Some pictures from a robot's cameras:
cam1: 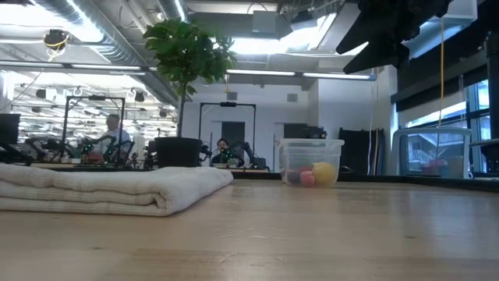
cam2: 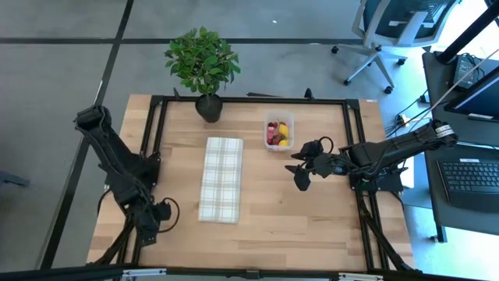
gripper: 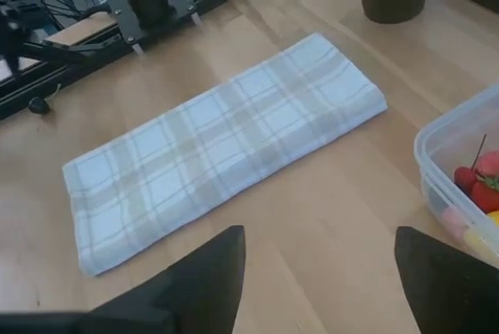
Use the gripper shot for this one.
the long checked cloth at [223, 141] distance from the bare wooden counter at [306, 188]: 0.111 m.
